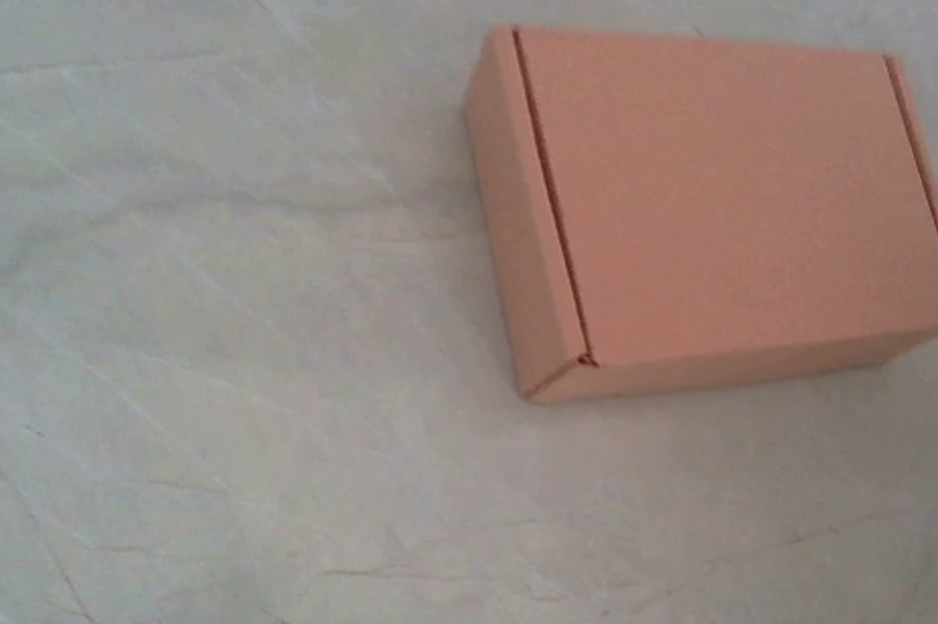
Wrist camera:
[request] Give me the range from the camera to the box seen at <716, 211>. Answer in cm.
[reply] 23.3
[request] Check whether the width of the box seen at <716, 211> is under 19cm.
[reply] yes
